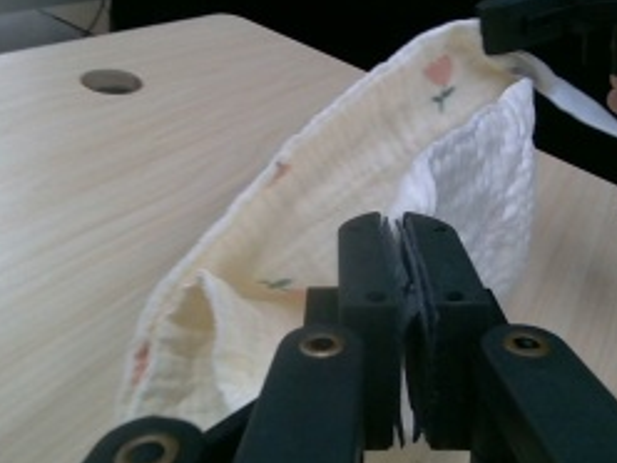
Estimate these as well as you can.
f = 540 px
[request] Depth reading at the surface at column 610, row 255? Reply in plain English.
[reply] In camera coordinates, the surface at column 610, row 255 has a depth of 41.2 cm.
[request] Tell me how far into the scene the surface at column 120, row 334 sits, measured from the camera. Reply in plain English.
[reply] Looking through the camera, the surface at column 120, row 334 is about 26.7 cm away.
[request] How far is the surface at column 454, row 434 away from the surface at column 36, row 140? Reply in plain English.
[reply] The vector from the surface at column 454, row 434 to the surface at column 36, row 140 has a length of 37.8 cm.
